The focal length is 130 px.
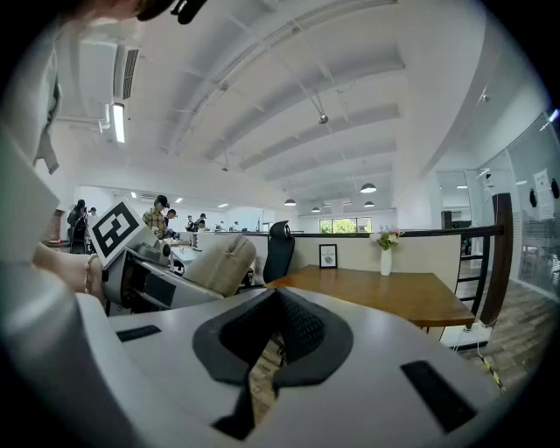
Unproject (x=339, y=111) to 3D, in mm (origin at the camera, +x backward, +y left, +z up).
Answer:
(-2438, -1446, 2609)

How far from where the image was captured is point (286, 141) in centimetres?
369.5

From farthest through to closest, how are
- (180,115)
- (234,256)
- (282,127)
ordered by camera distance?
(282,127), (180,115), (234,256)

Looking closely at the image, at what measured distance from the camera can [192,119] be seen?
2.093m

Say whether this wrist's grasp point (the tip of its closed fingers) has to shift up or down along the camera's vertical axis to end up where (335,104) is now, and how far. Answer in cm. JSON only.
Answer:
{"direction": "up", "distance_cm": 265.4}

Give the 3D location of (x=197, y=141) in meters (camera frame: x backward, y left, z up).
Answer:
(-3.046, 2.305, 2.259)

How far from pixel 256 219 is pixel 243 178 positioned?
6.039 ft

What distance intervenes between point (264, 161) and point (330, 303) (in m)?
5.008

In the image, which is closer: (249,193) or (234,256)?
(234,256)

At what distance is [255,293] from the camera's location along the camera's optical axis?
0.315ft

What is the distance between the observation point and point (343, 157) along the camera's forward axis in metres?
3.905

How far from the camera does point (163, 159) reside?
3.083m

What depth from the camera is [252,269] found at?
1.538 m

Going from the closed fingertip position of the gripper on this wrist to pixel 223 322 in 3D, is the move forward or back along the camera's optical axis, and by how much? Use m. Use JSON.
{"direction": "back", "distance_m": 0.052}

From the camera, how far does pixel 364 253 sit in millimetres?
918

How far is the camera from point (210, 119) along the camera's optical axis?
241.7 centimetres

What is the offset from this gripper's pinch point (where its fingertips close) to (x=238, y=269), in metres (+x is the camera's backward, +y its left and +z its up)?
(-0.029, 0.037, 0.000)

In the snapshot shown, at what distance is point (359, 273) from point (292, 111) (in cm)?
334.7

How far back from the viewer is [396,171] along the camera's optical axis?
3.623 m

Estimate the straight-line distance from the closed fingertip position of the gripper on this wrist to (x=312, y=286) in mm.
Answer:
710

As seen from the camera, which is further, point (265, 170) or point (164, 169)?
point (265, 170)

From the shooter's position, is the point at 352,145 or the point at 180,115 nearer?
the point at 180,115

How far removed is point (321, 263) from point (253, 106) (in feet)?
10.654

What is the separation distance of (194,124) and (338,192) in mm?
6036

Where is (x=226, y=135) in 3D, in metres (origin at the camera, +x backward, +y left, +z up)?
(-3.116, 1.451, 2.367)

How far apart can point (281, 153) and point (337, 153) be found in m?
1.894

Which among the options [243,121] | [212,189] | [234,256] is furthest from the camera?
[212,189]
